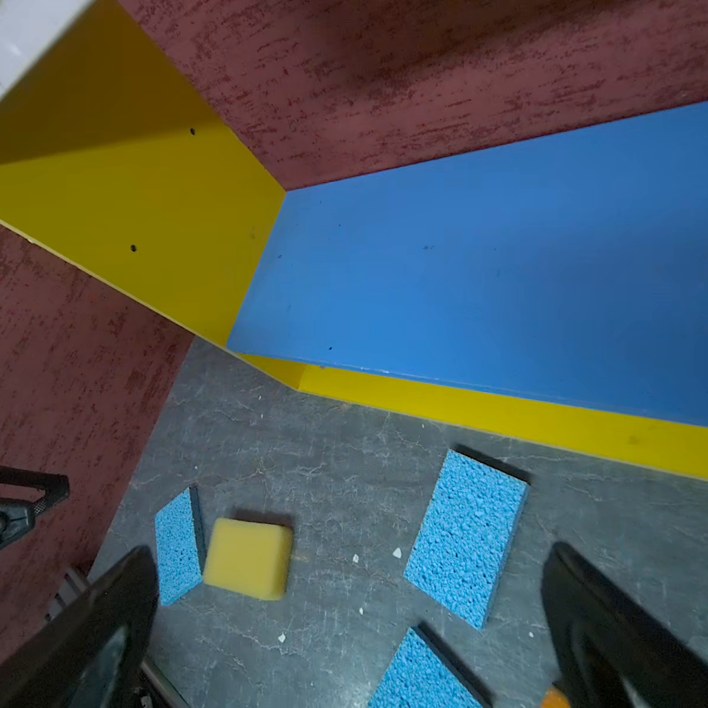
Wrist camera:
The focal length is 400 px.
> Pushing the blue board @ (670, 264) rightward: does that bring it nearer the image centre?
No
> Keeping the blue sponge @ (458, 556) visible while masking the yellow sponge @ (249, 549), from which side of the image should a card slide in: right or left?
Left
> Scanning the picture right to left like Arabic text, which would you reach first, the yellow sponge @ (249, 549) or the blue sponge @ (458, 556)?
The blue sponge
